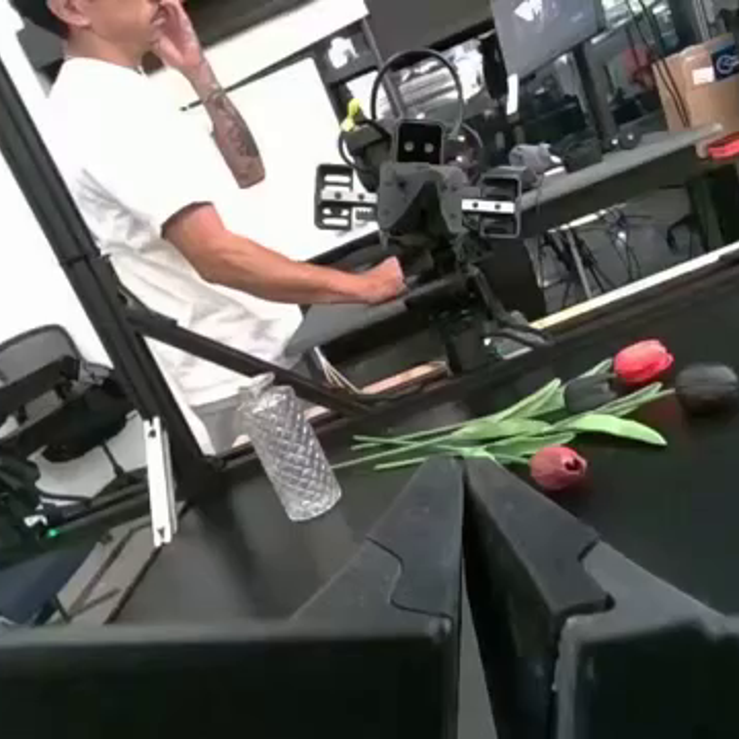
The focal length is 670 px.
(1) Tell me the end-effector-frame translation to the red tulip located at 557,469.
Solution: Move 9.2 centimetres right, 17.2 centimetres down and 31.5 centimetres forward.
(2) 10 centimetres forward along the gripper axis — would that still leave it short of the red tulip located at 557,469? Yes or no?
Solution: yes
